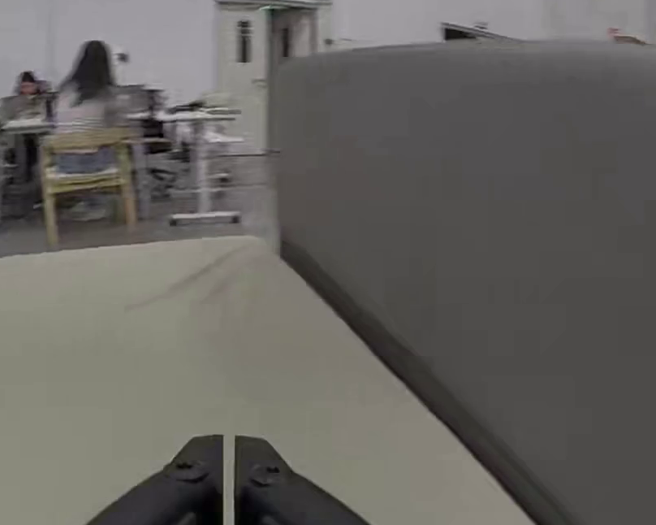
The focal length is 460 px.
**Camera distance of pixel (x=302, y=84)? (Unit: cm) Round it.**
It's 101 centimeters away.

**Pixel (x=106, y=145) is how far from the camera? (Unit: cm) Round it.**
Approximately 251 centimeters.

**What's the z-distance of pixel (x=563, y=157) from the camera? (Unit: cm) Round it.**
It's about 43 centimeters away.

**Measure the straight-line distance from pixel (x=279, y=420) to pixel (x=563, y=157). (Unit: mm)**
That's roughly 483 millimeters.

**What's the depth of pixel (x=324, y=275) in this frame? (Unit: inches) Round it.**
Maybe 40 inches.

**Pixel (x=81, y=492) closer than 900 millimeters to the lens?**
Yep.

